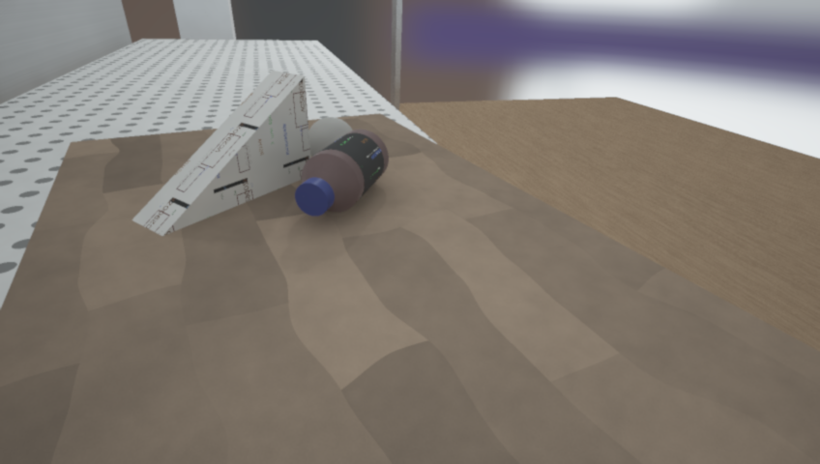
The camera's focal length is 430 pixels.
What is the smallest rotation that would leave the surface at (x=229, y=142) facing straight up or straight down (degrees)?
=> 32
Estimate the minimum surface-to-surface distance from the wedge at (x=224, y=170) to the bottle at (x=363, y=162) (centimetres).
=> 3.1
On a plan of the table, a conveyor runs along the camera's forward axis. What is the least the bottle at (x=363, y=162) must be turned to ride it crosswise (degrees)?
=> 74
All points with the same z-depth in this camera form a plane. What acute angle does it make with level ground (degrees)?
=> 61
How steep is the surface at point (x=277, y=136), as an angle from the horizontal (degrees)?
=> 90
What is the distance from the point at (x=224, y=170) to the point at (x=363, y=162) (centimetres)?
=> 12.3
